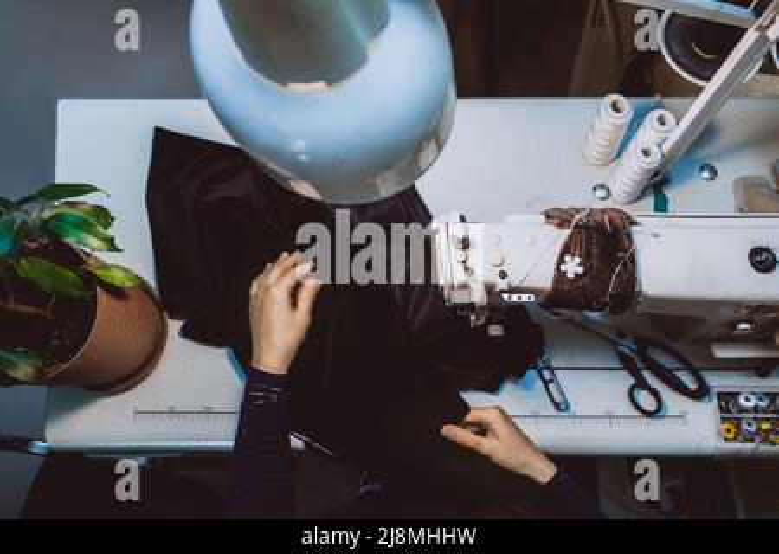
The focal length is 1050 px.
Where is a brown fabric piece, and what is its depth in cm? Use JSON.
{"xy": [596, 260], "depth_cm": 139.1}
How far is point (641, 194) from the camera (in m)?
1.610
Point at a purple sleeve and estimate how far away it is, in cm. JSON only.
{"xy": [262, 450], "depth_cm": 142.8}
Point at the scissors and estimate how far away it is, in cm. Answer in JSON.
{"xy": [644, 359], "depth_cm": 156.6}
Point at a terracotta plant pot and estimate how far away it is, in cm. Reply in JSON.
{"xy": [116, 341], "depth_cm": 146.6}
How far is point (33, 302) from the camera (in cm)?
144.2
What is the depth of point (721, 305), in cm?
139.0
